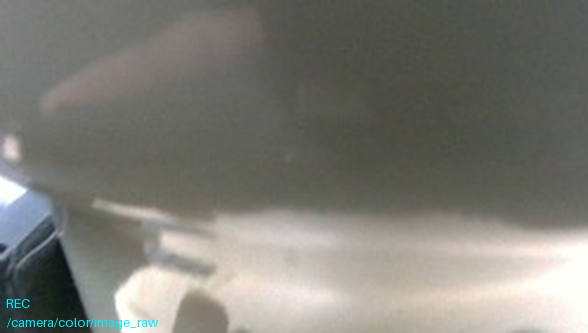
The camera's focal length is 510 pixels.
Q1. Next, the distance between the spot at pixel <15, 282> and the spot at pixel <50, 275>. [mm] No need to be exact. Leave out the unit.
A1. 7

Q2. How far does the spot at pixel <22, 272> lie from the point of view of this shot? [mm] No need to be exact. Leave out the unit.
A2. 69

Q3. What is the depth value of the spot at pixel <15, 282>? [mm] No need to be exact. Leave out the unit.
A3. 68

